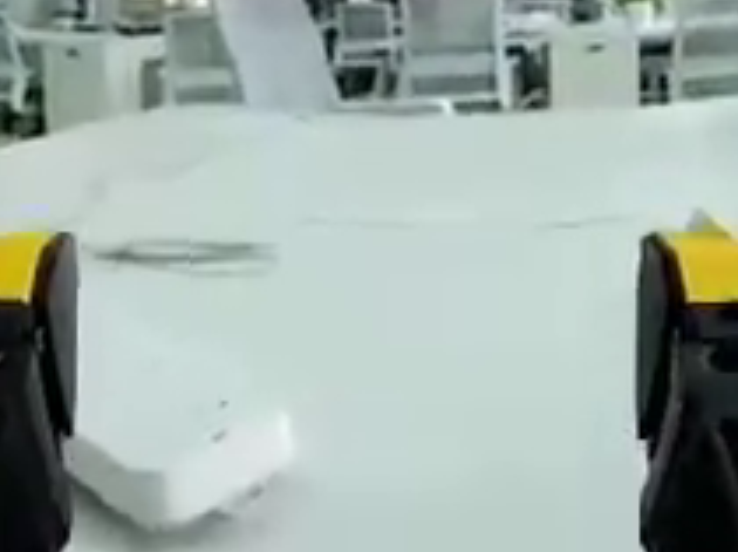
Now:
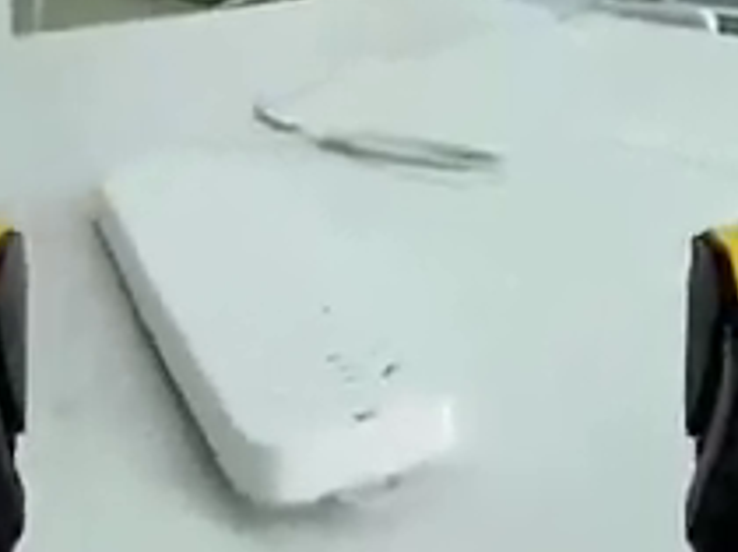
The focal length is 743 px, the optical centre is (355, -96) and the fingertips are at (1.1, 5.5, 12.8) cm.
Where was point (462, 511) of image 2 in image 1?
[319, 520]
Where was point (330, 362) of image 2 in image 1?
[176, 408]
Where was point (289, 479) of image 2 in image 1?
[176, 500]
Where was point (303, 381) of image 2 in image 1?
[159, 422]
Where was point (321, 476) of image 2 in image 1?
[200, 494]
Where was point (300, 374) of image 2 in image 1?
[154, 418]
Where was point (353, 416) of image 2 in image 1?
[210, 438]
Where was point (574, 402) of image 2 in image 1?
[393, 418]
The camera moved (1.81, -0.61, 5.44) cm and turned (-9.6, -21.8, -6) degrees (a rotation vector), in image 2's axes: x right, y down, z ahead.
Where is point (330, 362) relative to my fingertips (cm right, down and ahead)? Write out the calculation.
In image 1: (176, 408)
Lens distortion: too large to triangulate
Depth ~ 20.0 cm
Right of the camera ~ -0.8 cm
Down from the camera ~ 14.3 cm
Offset = (right, down, depth) - fingertips = (-0.8, 14.3, 20.0) - (1.1, 5.5, 12.8) = (-1.9, 8.8, 7.2) cm
Between the fingers? no
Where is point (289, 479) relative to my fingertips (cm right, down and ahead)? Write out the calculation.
In image 1: (176, 500)
Lens distortion: too large to triangulate
Depth ~ 16.1 cm
Right of the camera ~ -1.8 cm
Down from the camera ~ 16.1 cm
Offset = (right, down, depth) - fingertips = (-1.8, 16.1, 16.1) - (1.1, 5.5, 12.8) = (-2.9, 10.6, 3.3) cm
Between the fingers? no
